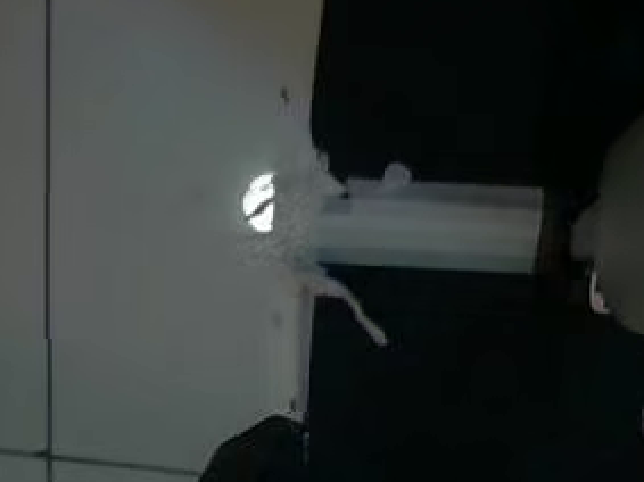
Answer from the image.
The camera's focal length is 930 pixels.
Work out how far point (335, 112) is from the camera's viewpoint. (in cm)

62.6 cm

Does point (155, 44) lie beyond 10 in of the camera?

yes

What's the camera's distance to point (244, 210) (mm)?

659 mm

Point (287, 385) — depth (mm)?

687 mm

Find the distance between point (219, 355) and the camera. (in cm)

69.0 cm

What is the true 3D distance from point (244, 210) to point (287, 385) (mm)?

134 mm

